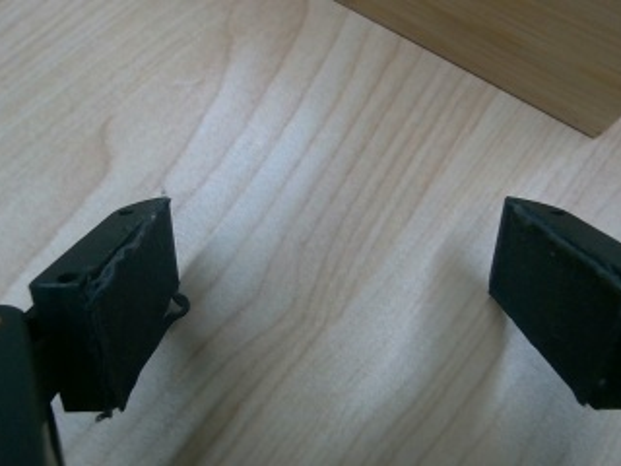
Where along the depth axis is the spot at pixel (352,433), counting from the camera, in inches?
3.6 in, roughly.
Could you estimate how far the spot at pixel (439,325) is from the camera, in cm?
Close to 10.1 cm.
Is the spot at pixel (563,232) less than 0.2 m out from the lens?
Yes
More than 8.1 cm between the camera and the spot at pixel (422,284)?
Yes
